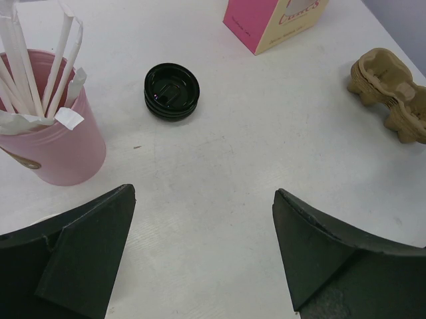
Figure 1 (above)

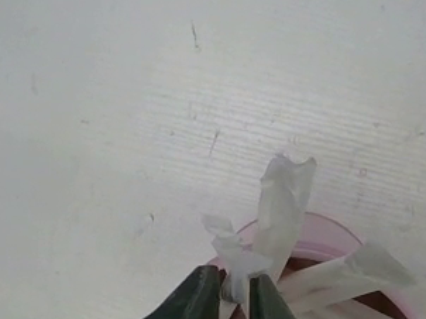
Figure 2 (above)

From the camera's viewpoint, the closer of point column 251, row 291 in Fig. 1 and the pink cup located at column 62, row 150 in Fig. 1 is the pink cup located at column 62, row 150 in Fig. 1.
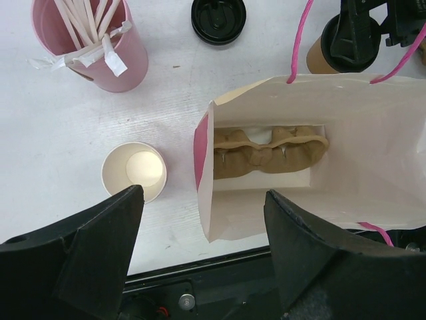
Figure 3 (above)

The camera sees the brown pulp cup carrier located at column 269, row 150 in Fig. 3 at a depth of 41 centimeters.
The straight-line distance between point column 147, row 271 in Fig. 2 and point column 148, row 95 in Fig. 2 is 11 centimeters.
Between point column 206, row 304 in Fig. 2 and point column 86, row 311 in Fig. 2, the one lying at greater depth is point column 86, row 311 in Fig. 2.
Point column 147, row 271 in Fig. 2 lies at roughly 36 centimeters from the camera.
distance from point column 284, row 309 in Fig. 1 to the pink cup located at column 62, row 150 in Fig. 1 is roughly 36 centimeters
